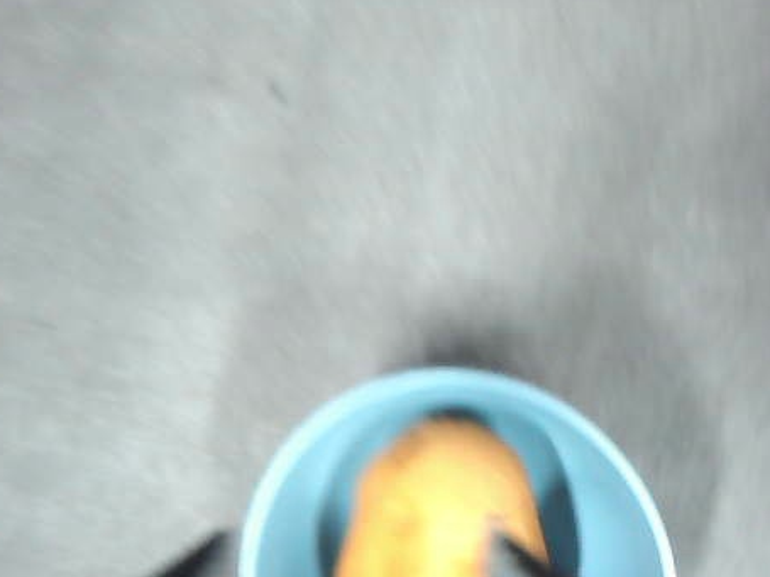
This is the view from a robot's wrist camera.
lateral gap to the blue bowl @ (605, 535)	Right by 71 mm
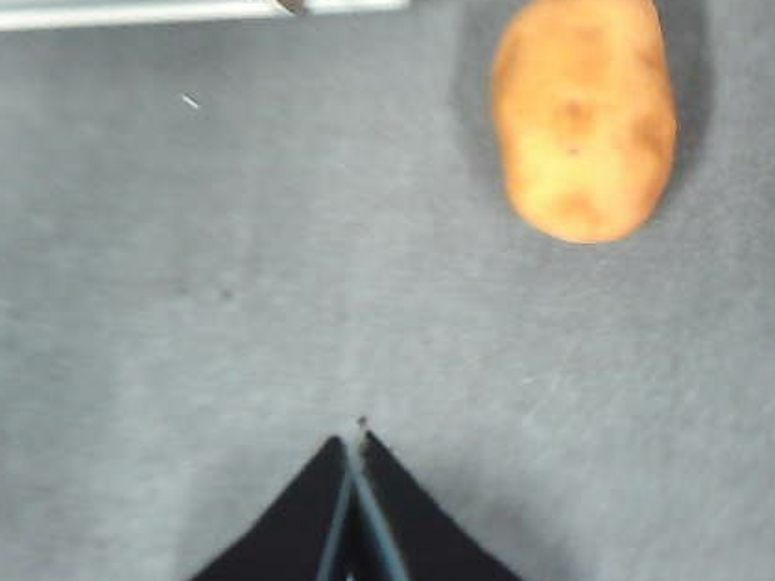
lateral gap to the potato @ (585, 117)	Right by 75 mm
